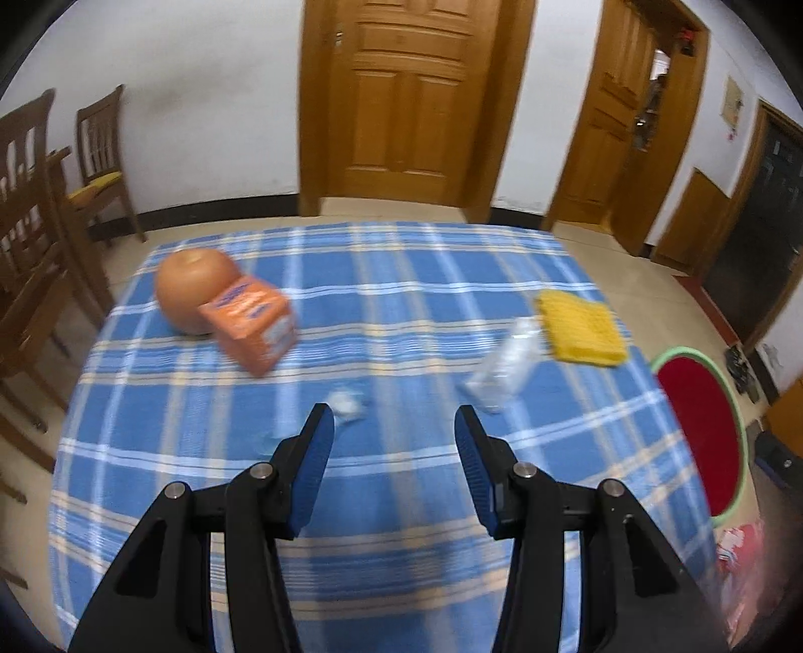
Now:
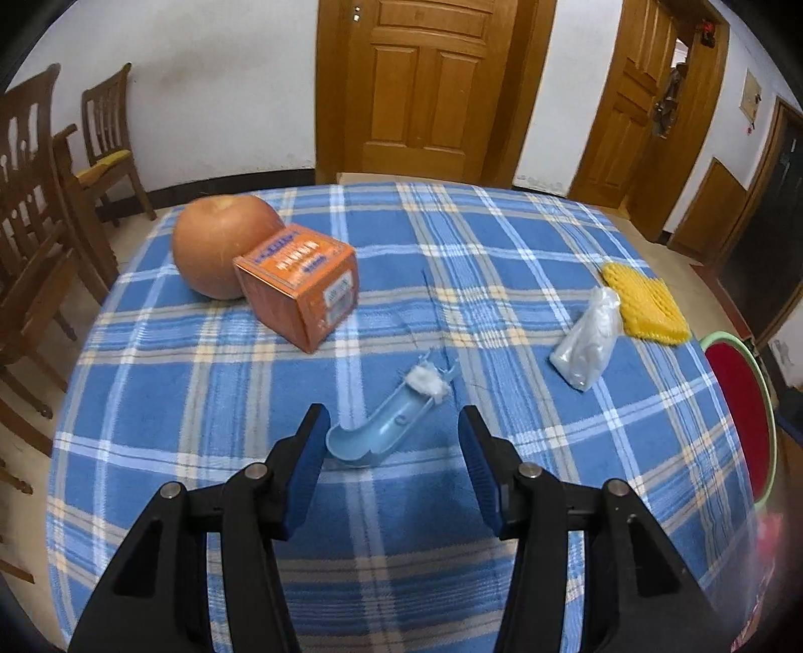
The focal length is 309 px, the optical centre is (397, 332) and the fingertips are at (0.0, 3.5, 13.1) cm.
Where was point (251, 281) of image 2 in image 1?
[213, 323]
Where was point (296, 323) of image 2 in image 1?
[245, 357]
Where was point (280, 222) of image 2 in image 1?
[239, 272]
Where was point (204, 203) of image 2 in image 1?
[179, 255]
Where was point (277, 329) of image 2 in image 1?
[236, 360]
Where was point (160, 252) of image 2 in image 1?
[147, 289]
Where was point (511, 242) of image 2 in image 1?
[450, 277]
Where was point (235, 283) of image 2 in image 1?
[203, 322]
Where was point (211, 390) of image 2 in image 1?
[186, 407]
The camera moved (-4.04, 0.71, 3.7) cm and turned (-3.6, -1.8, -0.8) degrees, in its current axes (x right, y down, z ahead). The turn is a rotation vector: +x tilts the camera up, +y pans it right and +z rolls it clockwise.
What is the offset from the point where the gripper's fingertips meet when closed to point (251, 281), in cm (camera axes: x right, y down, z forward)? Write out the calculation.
Match in image 1: (213, 323)
Lens distortion: too large to triangulate
Depth ≈ 14.1 cm
Right of the camera ≈ -7.3 cm
Down from the camera ≈ -2.6 cm
Offset = (right, down, depth) − fingertips = (-7.3, -2.6, 14.1) − (0.0, 3.5, 13.1) = (-7.3, -6.1, 1.0) cm
Between the fingers? no
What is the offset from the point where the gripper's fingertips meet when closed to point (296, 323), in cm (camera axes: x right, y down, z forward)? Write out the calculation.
Match in image 1: (245, 357)
Lens distortion: too large to triangulate
Depth ≈ 14.4 cm
Right of the camera ≈ -4.9 cm
Down from the camera ≈ -0.5 cm
Offset = (right, down, depth) − fingertips = (-4.9, -0.5, 14.4) − (0.0, 3.5, 13.1) = (-4.9, -4.0, 1.3) cm
Between the fingers? no
